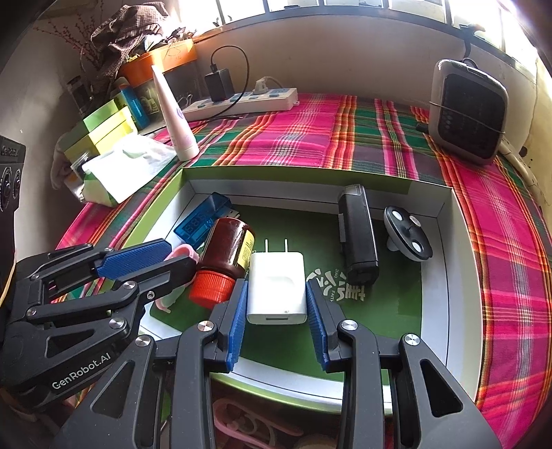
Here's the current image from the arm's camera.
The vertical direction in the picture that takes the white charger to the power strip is up.
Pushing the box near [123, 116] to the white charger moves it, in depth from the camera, closer
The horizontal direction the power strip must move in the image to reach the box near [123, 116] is left.
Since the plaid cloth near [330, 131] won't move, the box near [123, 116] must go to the right in the image to meet it.
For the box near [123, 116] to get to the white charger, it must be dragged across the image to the right.
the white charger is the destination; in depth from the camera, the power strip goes closer
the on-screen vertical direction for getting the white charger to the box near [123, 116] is up
